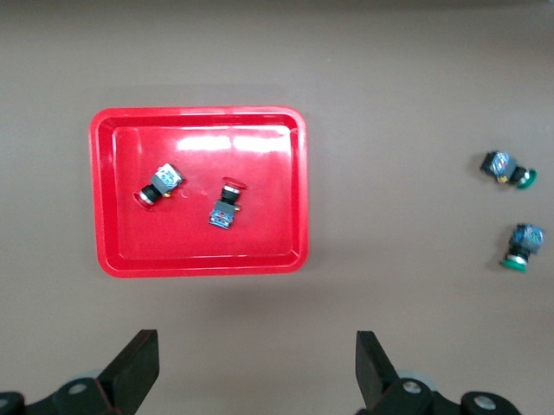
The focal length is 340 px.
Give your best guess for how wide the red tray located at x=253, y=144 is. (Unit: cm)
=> approx. 33.2 cm
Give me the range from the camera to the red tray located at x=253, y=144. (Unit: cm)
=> approx. 54.8 cm
